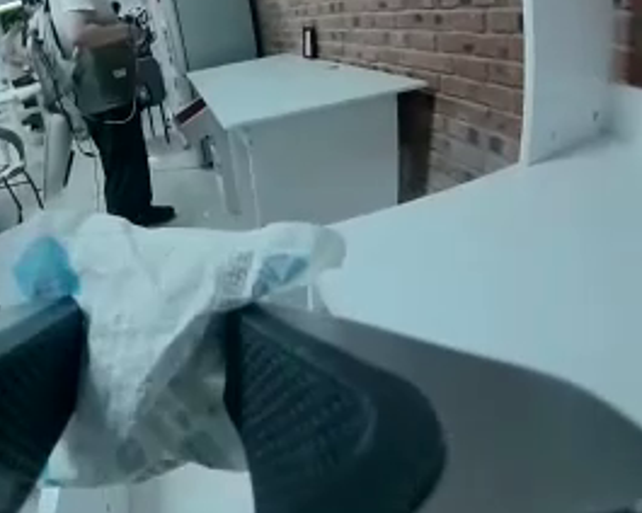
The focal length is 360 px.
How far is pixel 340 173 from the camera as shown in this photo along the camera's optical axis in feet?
3.598

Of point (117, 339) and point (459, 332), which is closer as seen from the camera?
point (117, 339)

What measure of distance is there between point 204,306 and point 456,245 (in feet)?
1.205

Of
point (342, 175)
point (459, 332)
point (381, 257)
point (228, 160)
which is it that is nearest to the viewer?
point (459, 332)

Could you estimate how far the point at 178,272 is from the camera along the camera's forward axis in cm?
9.6

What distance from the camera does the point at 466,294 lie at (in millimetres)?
367

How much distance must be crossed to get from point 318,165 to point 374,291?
0.738 meters

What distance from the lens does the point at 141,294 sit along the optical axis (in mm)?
91

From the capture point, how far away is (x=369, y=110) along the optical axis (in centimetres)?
102.7

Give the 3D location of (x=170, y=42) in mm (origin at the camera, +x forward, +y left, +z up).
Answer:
(1980, 895, 1372)

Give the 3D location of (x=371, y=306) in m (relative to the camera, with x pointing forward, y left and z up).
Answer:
(0.357, -0.044, -0.043)

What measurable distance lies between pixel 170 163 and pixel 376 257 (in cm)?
256.7

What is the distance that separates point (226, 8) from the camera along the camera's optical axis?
193.3cm

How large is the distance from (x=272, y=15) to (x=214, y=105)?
123.4cm

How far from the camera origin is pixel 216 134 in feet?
5.480

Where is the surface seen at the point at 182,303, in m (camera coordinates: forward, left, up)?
(0.096, 0.034, -0.014)

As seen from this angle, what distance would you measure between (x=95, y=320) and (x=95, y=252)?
0.018 m

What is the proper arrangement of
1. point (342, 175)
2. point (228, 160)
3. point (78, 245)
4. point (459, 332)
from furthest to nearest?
point (228, 160)
point (342, 175)
point (459, 332)
point (78, 245)

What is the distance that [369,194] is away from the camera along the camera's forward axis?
118.6 centimetres

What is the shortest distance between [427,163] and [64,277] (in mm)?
1258

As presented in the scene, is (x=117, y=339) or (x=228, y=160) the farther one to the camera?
(x=228, y=160)

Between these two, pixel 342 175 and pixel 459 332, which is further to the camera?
pixel 342 175

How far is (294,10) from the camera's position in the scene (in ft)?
5.304
